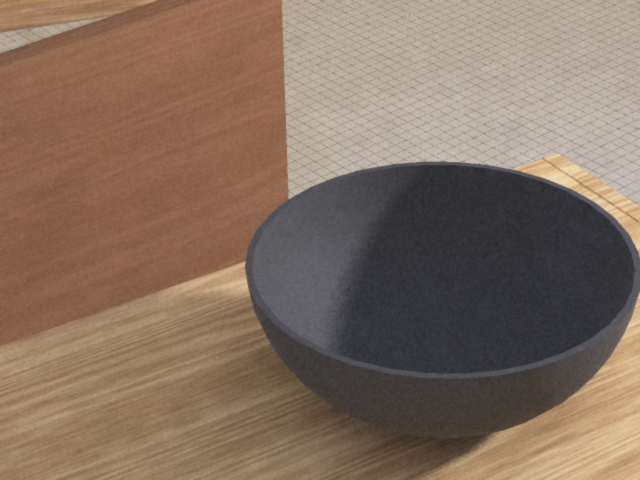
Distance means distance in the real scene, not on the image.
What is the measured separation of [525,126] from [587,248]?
191.6cm

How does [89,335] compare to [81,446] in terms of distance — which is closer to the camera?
[81,446]

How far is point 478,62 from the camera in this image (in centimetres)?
280.8

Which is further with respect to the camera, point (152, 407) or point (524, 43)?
point (524, 43)

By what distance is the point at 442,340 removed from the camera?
73.3cm

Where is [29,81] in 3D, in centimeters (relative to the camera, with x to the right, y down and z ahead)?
(-20.5, -11.2, 118.5)

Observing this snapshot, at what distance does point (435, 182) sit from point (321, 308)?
0.078 meters

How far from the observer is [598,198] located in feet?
2.753

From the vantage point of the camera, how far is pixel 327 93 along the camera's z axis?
272.4 centimetres

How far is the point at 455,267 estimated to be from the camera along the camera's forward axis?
754mm

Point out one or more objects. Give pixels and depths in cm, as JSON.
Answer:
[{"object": "bowl", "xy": [442, 294], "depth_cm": 75.2}]

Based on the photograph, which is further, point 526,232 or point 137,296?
point 137,296

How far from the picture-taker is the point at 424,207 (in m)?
0.755

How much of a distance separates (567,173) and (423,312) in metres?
0.153

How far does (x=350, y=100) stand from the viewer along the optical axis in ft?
8.866

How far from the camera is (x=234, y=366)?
2.384 feet

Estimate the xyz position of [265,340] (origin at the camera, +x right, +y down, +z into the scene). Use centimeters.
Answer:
(-2.4, 4.4, 74.2)

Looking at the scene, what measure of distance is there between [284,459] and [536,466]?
100 mm
